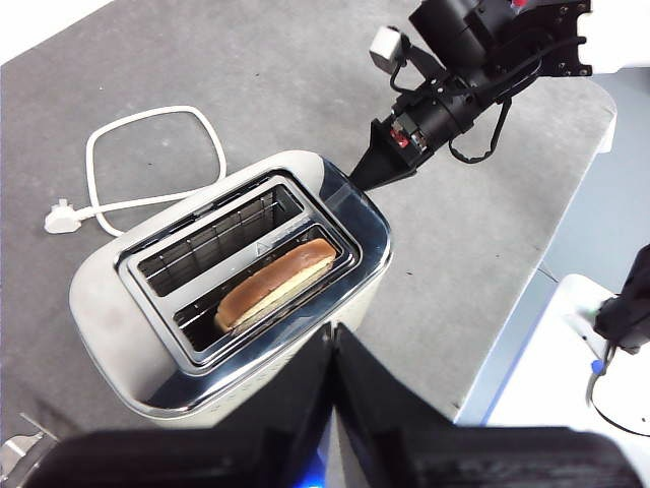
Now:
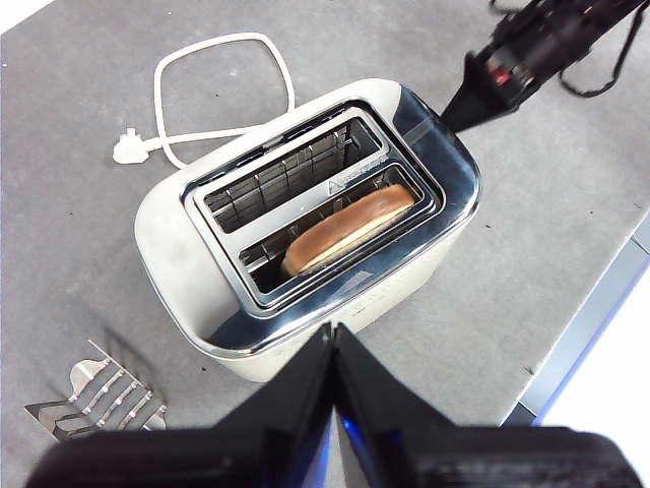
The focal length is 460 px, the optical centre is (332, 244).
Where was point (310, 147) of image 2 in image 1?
[239, 212]
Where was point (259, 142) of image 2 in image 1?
[190, 210]
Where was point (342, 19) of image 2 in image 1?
[268, 93]
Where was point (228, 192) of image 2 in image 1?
[161, 257]
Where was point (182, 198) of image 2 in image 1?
[116, 266]
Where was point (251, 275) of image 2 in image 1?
[186, 335]
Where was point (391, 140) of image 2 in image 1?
[312, 203]
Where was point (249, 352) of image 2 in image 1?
[186, 409]
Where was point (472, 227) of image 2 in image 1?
[396, 275]
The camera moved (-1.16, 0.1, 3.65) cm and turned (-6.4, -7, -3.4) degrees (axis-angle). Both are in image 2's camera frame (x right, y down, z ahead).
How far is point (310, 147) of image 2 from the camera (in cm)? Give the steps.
In image 1: (239, 212)
Lens distortion: small
Corrected for the turn = (239, 212) rotated by (6.4, 7, 3.4) degrees = (299, 157)
Parallax in x = 299 - 310 = -11 px
Pixels from centre = 299 - 332 = -33 px
Depth = (focal length * move right - pixels from centre * move ahead) / parallax = (460 * (-1.16) - (-33) * 3.65) / (-11) = (-533.6 - (-120.45)) / (-11) = -413.15 / (-11) = 37.6 cm
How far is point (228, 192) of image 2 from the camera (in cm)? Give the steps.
In image 1: (161, 257)
Lens distortion: small
Corrected for the turn = (161, 257) rotated by (6.4, 7, 3.4) degrees = (223, 198)
Parallax in y = 198 - 192 = 6 px, too small to triangulate
Depth by eye ~ 35.7 cm
